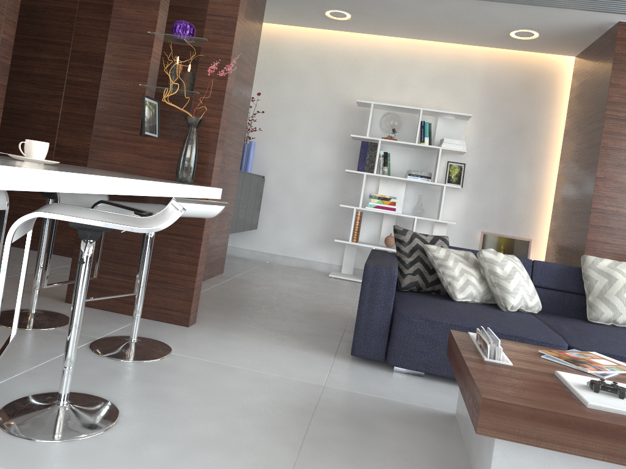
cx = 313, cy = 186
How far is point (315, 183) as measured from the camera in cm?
580

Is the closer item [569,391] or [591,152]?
[569,391]

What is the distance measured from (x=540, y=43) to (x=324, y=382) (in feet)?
13.5

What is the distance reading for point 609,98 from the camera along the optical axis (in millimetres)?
4311

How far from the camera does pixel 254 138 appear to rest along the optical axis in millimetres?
5783

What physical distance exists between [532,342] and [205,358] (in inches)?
59.9

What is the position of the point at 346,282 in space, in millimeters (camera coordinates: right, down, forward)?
(326, 942, 5290)

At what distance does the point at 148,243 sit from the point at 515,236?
13.7ft

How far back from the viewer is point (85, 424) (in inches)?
64.3

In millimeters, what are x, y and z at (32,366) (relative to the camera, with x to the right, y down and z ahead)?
(-1060, 681, 2043)

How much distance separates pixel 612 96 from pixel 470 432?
3435 millimetres

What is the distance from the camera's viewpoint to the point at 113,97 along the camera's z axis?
2.99 metres

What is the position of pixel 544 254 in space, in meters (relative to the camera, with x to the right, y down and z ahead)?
(2.33, 0.69, 5.44)

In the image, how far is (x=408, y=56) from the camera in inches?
225

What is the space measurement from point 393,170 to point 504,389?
4.23m

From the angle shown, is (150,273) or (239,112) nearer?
(150,273)

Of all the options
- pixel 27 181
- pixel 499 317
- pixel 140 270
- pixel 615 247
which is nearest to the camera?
pixel 27 181

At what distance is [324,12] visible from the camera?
5.20m

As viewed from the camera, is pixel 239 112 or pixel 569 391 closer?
pixel 569 391

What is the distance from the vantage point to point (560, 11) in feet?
14.1

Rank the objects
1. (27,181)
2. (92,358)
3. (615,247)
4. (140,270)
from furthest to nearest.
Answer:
1. (615,247)
2. (140,270)
3. (92,358)
4. (27,181)

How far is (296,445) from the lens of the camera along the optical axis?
1735mm

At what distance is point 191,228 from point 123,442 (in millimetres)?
1417
